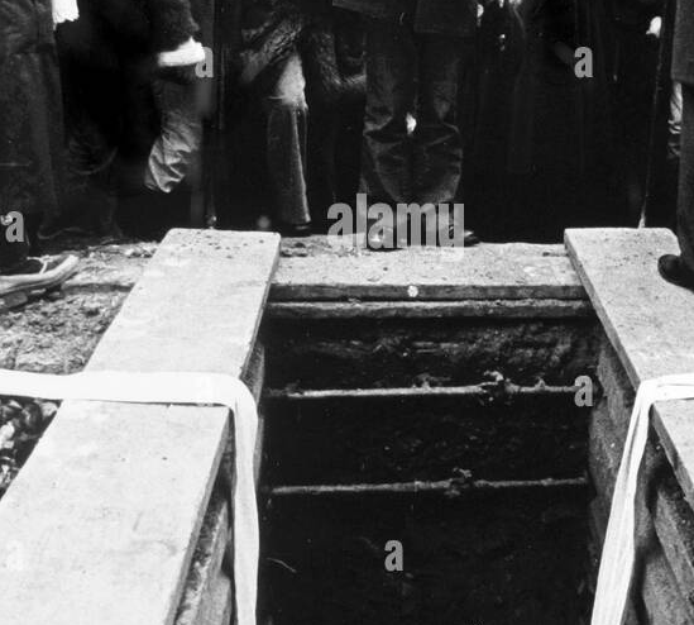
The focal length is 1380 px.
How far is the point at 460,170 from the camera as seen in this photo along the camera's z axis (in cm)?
571

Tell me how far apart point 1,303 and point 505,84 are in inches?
110

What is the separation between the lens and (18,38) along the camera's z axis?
4887 mm

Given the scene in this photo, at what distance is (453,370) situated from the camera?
4.93 m

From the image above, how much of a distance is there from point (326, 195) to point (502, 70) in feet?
3.42

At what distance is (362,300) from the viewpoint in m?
4.89

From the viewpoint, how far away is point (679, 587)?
11.6 feet

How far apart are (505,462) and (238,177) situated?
215cm

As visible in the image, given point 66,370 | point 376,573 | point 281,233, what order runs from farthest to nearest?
point 281,233
point 376,573
point 66,370

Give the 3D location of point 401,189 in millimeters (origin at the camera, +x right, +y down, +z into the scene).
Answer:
(217, -489, 5452)

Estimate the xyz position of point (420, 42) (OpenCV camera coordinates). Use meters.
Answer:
(0.29, -1.07, 5.43)

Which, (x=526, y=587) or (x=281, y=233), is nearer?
(x=526, y=587)

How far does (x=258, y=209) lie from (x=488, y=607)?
2249mm

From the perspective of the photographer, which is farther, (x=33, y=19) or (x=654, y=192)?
(x=654, y=192)

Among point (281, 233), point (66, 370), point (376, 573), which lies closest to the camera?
point (66, 370)

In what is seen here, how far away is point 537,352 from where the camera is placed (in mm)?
4939

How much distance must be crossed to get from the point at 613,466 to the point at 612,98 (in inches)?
111

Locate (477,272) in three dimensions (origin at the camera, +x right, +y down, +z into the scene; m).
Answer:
(0.47, -0.14, 4.97)

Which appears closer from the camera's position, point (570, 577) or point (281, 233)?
point (570, 577)

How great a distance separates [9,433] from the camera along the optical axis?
380cm

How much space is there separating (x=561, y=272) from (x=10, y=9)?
2.17 m

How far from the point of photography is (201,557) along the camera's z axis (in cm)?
334

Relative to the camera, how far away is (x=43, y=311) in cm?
489
